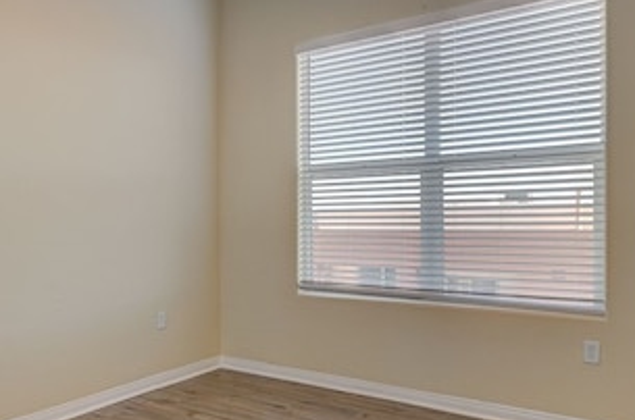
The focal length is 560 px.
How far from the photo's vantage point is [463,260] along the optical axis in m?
3.35

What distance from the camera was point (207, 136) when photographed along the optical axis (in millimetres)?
3965

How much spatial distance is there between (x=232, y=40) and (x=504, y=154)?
201 cm

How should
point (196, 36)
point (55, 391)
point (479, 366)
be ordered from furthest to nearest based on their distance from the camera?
1. point (196, 36)
2. point (479, 366)
3. point (55, 391)

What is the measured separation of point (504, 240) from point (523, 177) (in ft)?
1.11

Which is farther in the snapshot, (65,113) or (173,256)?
(173,256)

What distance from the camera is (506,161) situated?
3.24 meters

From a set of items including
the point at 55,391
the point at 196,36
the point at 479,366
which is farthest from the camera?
the point at 196,36

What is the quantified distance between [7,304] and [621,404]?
2.98 m

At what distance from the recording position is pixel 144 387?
335 centimetres

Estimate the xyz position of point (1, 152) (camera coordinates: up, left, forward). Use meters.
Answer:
(0.28, 1.55, 2.49)

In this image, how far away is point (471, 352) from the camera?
3279mm

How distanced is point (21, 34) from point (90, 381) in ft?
6.31

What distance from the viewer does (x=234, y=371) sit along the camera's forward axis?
3.94 meters

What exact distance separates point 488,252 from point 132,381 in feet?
7.16

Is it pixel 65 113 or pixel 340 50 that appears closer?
pixel 65 113

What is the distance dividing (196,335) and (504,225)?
6.76 feet

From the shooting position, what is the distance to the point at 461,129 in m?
3.36

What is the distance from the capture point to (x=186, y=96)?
12.4 ft

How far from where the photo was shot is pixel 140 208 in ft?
11.0

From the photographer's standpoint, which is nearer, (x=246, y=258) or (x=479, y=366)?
(x=479, y=366)

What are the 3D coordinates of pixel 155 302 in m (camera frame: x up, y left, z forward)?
(-0.60, 1.06, 3.47)

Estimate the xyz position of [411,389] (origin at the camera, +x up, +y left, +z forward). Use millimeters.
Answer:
(-1051, -506, 3420)
